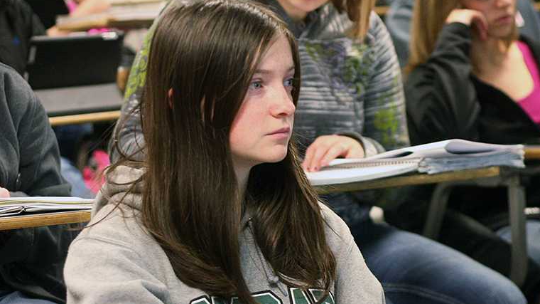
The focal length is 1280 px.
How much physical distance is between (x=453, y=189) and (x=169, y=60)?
1.70 metres

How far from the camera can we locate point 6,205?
203 cm

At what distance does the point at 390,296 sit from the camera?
9.16ft

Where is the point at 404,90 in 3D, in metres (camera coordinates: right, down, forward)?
(0.34, -0.16, 3.20)

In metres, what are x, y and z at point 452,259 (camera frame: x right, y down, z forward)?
(0.40, 0.24, 2.78)

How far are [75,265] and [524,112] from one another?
6.58ft

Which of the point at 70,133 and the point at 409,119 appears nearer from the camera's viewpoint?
the point at 409,119

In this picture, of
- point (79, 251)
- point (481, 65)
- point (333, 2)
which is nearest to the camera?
point (79, 251)

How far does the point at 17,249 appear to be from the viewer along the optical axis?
2303 mm

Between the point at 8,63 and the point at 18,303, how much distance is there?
3.61 feet

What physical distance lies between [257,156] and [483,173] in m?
1.04

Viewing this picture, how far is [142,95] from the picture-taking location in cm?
167

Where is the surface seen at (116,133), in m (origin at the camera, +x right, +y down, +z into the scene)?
(-0.24, -0.03, 2.05)

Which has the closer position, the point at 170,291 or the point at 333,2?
the point at 170,291

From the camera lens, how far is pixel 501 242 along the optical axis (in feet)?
9.88

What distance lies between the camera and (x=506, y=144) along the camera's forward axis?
3.23m

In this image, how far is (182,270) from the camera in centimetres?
155

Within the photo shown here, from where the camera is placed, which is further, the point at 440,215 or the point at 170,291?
the point at 440,215

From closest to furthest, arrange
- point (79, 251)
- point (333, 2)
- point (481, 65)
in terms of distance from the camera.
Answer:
point (79, 251), point (333, 2), point (481, 65)

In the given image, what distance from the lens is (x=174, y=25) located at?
163 centimetres

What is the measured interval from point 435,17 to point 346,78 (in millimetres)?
670

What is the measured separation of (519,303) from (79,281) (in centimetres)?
144

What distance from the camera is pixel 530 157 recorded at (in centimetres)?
313
